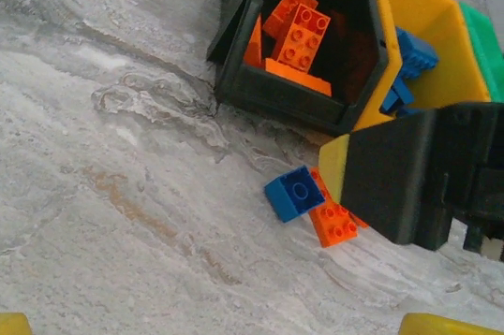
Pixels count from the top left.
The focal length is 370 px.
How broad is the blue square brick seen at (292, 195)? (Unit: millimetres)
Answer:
36 mm
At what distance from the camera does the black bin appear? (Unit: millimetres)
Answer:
Somewhere near 305 mm.
